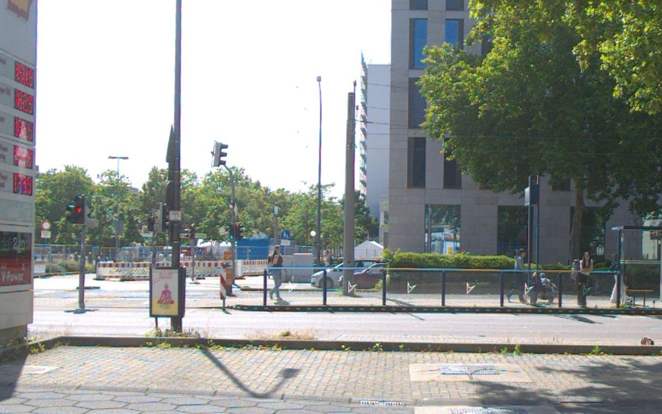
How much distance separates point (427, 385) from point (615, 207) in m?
55.4

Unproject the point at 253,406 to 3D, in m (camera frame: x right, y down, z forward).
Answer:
(-0.81, 1.98, 9.90)

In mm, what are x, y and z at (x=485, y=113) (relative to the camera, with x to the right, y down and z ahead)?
(8890, -5113, 53787)

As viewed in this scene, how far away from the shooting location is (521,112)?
48.7 metres

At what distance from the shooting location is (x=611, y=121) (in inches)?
1904

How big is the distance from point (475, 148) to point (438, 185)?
12.7 m

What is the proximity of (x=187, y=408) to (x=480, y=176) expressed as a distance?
46.3 metres

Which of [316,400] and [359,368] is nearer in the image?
[316,400]

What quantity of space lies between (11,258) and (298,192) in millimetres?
62937

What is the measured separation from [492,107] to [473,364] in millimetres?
35970

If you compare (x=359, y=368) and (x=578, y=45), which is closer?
(x=359, y=368)

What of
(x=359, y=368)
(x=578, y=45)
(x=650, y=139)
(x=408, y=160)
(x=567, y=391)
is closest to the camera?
(x=567, y=391)

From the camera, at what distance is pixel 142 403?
388 inches

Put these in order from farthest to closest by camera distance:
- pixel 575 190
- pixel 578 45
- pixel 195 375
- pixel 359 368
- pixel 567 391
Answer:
1. pixel 575 190
2. pixel 578 45
3. pixel 359 368
4. pixel 195 375
5. pixel 567 391

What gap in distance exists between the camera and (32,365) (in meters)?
12.6

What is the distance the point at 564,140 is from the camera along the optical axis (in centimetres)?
4826

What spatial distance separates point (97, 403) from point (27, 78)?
7001 millimetres

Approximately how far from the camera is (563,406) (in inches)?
397

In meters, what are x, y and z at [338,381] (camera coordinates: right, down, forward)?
(0.10, 2.08, 11.75)

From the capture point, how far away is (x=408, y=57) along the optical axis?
65.5m

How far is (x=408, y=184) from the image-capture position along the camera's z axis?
65.2 metres

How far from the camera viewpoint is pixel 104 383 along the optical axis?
36.3 feet

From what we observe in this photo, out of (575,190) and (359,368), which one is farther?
(575,190)
